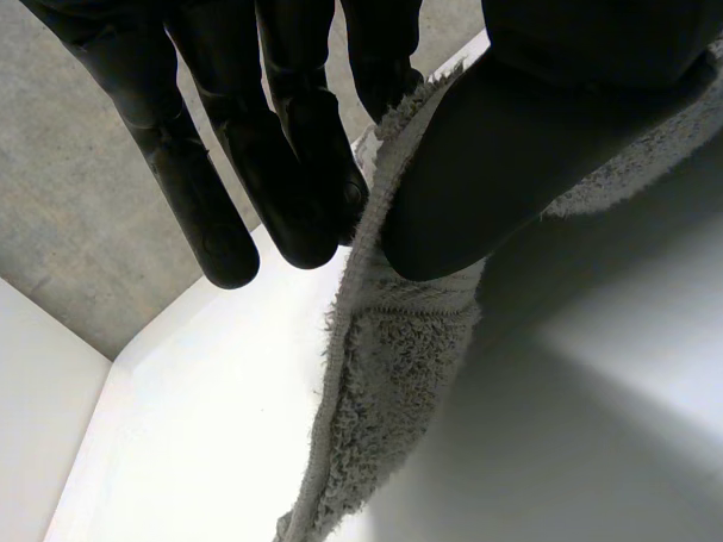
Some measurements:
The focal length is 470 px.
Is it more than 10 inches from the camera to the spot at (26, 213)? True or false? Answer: true
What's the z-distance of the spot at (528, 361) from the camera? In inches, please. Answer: 7.5 inches
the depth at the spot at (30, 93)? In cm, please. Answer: 56.5 centimeters
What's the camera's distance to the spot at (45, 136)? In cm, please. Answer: 58.2 centimeters
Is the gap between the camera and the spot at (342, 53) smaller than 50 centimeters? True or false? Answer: false
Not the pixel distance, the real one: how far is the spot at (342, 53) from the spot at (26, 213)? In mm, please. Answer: 473 millimeters
